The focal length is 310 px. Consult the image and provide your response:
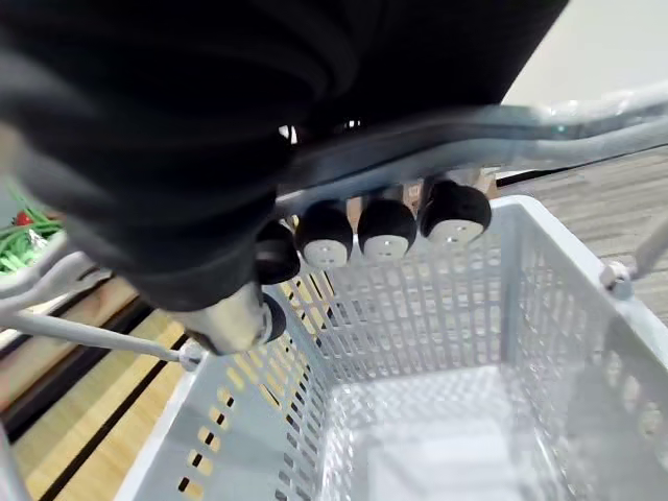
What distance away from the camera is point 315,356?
1.240ft

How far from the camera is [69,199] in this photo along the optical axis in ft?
0.159

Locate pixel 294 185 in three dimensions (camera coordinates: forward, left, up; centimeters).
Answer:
(8.3, 0.8, 2.0)

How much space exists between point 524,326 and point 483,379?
9.4cm

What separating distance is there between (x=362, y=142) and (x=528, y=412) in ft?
1.142

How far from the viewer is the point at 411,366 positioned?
37.8cm

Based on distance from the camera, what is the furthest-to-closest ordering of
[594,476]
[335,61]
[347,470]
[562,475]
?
1. [347,470]
2. [562,475]
3. [594,476]
4. [335,61]

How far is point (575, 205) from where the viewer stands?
109.4 centimetres

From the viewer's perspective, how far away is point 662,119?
2.68 inches

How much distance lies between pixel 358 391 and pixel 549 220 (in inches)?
11.09

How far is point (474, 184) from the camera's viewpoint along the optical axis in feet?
0.307

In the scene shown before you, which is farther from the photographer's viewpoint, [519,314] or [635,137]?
[519,314]

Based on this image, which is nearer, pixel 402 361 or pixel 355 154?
pixel 355 154

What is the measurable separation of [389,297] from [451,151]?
0.865ft

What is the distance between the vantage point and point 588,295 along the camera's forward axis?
0.515 ft

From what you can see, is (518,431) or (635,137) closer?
(635,137)

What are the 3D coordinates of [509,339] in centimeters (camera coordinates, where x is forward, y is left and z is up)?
(33.3, -19.4, -8.1)

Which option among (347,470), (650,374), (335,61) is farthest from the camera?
(347,470)

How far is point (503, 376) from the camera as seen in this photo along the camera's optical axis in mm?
344

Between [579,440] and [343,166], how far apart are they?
0.237m

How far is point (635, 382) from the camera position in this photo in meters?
0.129

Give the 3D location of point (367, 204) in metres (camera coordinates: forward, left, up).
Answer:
(0.091, -0.012, 0.017)

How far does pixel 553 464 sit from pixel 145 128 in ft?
1.209
